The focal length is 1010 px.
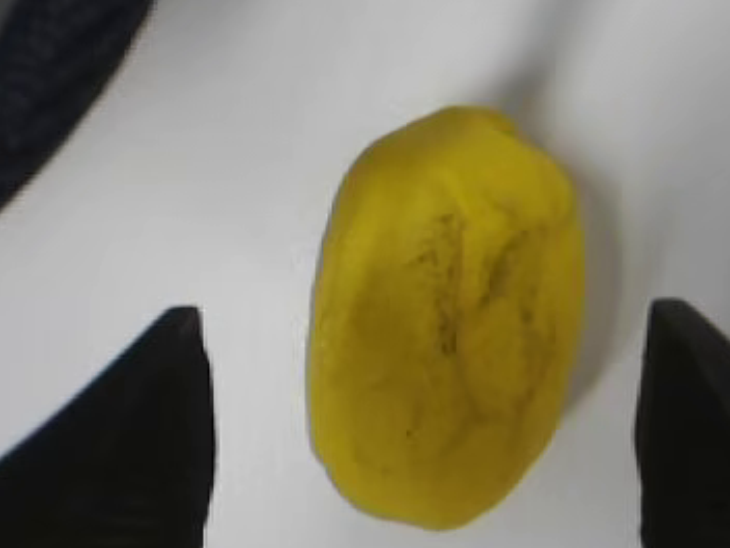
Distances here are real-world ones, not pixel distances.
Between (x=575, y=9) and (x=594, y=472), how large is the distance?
88mm

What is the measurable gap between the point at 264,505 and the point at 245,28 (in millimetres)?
96

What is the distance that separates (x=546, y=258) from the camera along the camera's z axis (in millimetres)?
152

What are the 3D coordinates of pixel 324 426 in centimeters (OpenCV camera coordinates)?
(-0.6, 2.2, 15.5)

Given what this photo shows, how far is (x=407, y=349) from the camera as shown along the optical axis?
0.147 m

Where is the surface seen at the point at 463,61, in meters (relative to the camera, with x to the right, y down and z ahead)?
(0.019, -0.041, 0.194)

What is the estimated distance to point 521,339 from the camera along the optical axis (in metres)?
0.152

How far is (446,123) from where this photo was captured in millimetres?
156

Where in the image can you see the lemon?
[448,316]

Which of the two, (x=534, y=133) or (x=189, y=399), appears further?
(x=534, y=133)

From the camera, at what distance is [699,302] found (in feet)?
0.617

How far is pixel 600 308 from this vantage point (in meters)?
0.193

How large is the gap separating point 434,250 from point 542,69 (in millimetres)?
63

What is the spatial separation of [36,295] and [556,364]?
0.379 feet

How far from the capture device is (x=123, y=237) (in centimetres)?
21.4

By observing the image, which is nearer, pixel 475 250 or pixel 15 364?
pixel 475 250

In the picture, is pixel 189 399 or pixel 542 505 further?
pixel 542 505

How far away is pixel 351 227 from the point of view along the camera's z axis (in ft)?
0.499
